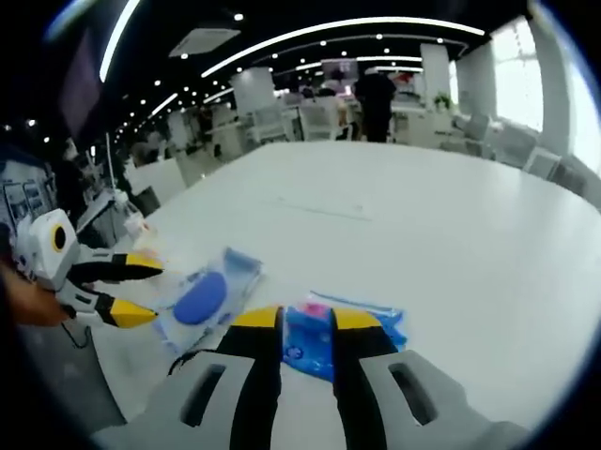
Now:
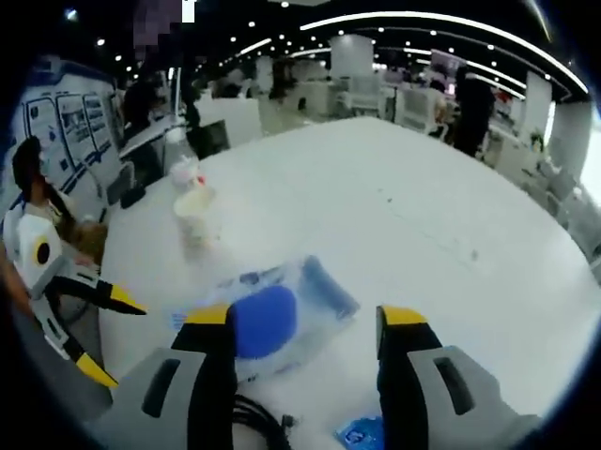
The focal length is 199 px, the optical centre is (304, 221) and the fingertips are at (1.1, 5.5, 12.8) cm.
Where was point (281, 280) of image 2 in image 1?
[212, 269]
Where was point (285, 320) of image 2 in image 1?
[219, 291]
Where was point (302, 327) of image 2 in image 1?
[230, 290]
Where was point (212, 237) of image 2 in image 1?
[163, 261]
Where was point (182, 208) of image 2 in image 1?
[139, 245]
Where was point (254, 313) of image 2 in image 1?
[198, 294]
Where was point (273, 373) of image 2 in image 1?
[216, 325]
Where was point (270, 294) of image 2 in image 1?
[207, 280]
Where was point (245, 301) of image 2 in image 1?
[191, 290]
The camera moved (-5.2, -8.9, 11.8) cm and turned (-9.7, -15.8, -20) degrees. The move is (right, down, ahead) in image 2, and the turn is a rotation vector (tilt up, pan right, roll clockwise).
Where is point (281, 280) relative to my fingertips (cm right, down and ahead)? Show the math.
Same point in image 1: (212, 269)
Lens distortion: small
Without the rotation = (212, 269) rotated by (9.7, 15.8, 20) degrees = (268, 211)
Disparity in y = 211 - 280 = -69 px
Pixels from centre = 211 - 221 = -10 px
Depth = (focal length * move down - pixels from centre * move ahead) / disparity = (199 * (-8.9) - (-10) * 11.8) / (-69) = (-1771.1 - (-118)) / (-69) = -1653.1 / (-69) = 24.0 cm
Right of the camera ~ -2.9 cm
Down from the camera ~ 7.4 cm
Offset = (right, down, depth) - fingertips = (-2.9, 7.4, 24.0) - (1.1, 5.5, 12.8) = (-4.0, 1.9, 11.2) cm
Between the fingers? no
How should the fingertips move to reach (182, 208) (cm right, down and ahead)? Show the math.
Same point in image 1: (139, 245)
Lens distortion: too large to triangulate
Depth by eye ~ 25.0 cm
Right of the camera ~ -17.7 cm
Down from the camera ~ -1.8 cm
Offset = (right, down, depth) - fingertips = (-17.7, -1.8, 25.0) - (1.1, 5.5, 12.8) = (-18.8, -7.3, 12.2) cm
Between the fingers? no
